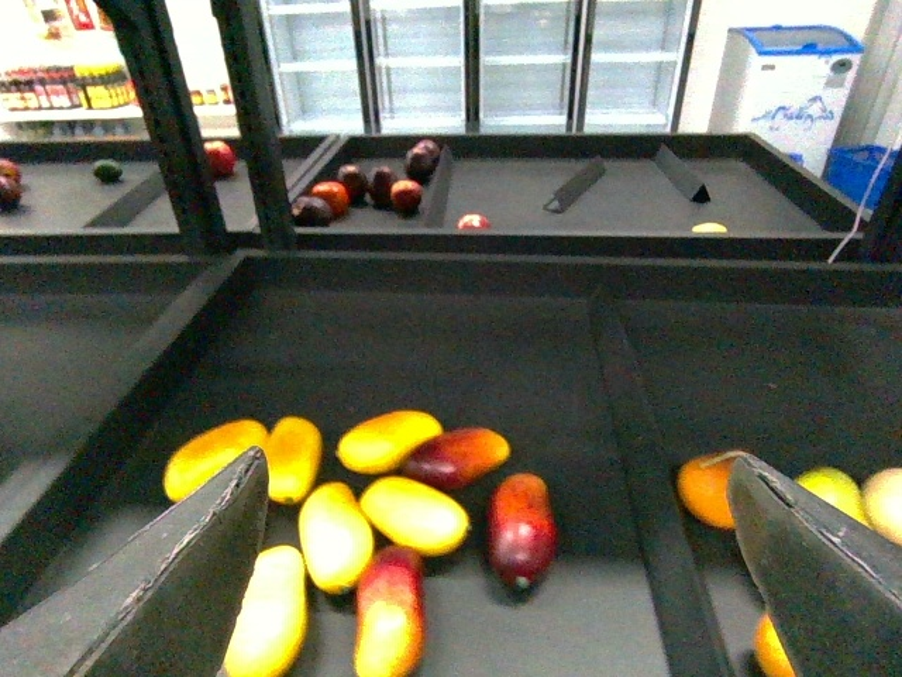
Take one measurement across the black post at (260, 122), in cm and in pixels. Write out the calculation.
Physical span ≈ 5.8 cm
Opposite edges: (240, 127), (276, 119)
Span in the image = √((276 - 240)² + (127 - 119)²) = 37 px
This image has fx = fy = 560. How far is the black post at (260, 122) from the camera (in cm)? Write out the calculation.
Distance = focal length · physical span / span in the image = 560 · 5.8 / 37 = 87.8 cm
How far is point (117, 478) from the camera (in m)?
0.631
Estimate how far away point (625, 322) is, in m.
0.895
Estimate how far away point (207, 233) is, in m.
0.961
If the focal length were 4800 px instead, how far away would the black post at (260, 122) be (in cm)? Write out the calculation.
Distance = focal length · physical span / span in the image = 4800 · 5.8 / 37 = 752.4 cm
